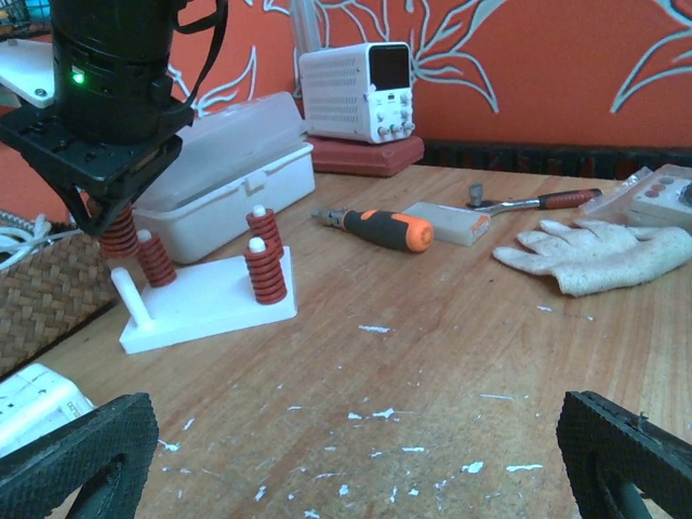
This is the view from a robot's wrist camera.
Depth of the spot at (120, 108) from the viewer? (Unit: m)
0.233m
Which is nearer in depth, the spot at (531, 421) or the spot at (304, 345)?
The spot at (531, 421)
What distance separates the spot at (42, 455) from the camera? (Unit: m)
0.064m
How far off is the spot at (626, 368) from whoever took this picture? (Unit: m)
0.280m
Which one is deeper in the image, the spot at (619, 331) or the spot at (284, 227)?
The spot at (284, 227)
